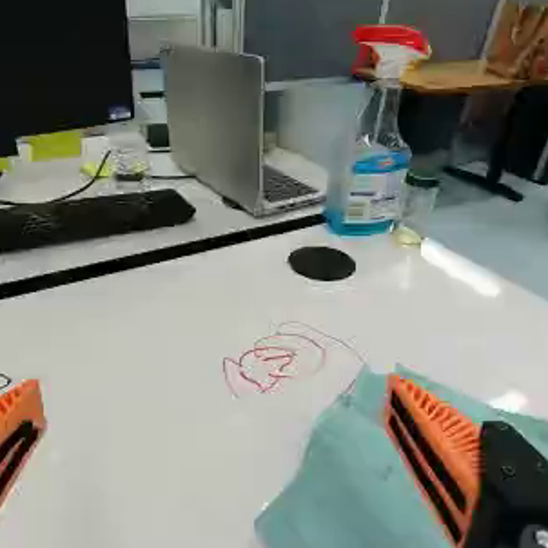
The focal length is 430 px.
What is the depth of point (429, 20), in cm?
233.6
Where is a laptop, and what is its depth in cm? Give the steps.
Pixel: (215, 88)
Edges: (183, 45), (273, 211)
Apparent size = √((273 − 183)² + (211 − 45)²) = 189 px
Actual size ≈ 31.2 cm
Depth = focal length × actual size ÷ apparent size = 430 × 31.2 ÷ 189 = 71.0 cm
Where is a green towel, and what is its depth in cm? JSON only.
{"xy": [351, 530], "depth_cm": 27.2}
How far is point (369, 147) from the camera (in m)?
0.588
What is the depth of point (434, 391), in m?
0.400
